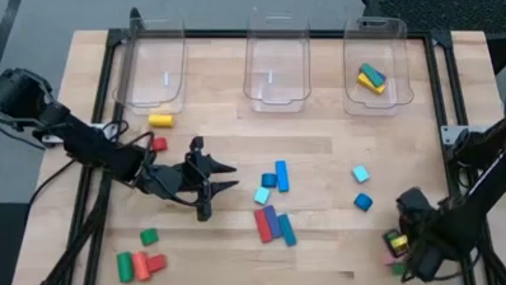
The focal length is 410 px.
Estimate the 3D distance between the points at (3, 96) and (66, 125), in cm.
10.8
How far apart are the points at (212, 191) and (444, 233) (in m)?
0.46
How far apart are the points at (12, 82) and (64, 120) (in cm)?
10.4
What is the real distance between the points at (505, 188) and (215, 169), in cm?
57.2
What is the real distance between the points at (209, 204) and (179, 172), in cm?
9.1
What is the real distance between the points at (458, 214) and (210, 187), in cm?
48.5
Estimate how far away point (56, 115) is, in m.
0.69
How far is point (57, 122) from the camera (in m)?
0.69
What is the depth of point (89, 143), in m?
0.75
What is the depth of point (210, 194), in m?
0.86
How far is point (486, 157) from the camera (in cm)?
87.3
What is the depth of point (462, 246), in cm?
69.4
